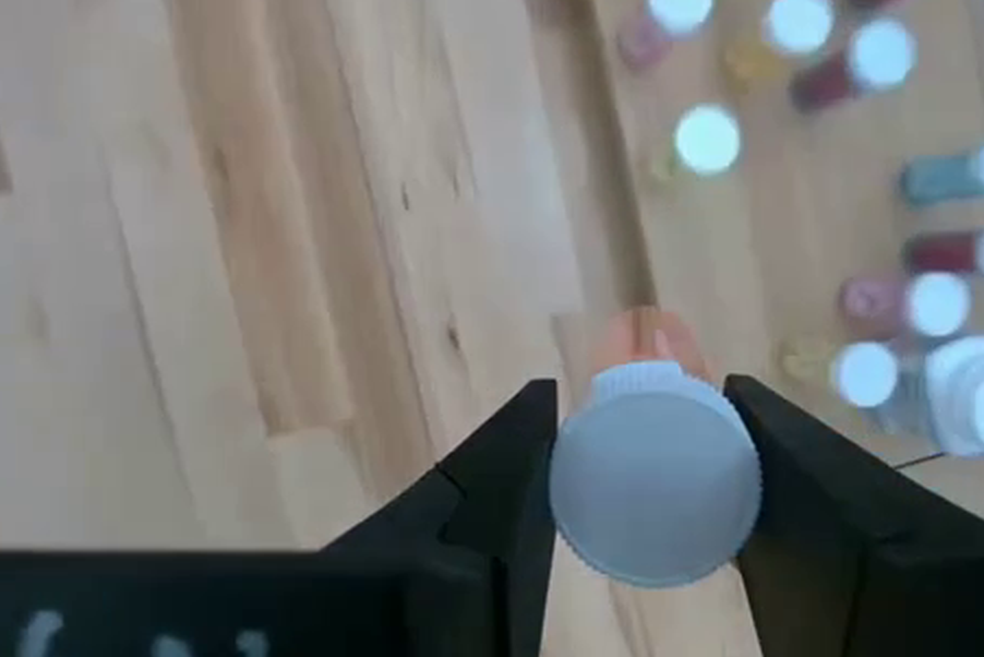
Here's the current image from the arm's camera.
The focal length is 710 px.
The white cap @ (655, 461) is roughly 2.4 centimeters across.
The distance from the camera to the pink vial @ (869, 68) is 29.0 centimeters.
